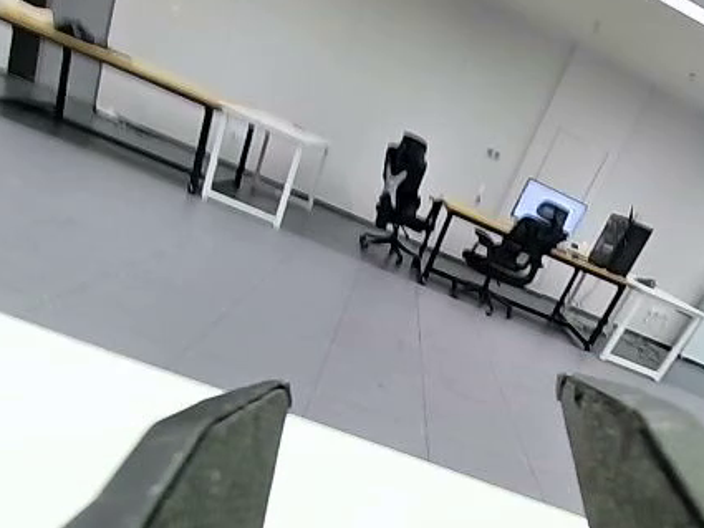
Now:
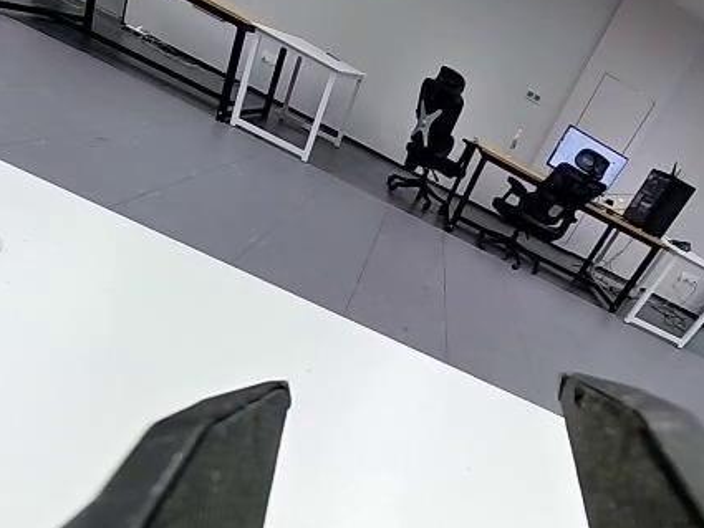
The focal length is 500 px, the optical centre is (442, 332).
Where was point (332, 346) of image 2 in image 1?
hidden
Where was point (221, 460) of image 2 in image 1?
on the gripper
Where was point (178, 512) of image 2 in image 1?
on the gripper
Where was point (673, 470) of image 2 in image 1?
on the gripper
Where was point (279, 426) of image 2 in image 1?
on the gripper
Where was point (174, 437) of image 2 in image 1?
on the gripper
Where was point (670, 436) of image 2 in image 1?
on the gripper
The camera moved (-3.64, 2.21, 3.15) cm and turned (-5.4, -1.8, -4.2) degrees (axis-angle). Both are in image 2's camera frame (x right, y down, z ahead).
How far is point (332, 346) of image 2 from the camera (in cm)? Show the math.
Match in image 1: hidden, so can't triangulate
Depth by eye ≈ 35.7 cm
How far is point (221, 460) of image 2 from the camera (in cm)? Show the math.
Match in image 1: it moves with the camera, so can't triangulate
Depth by eye ≈ 7.2 cm
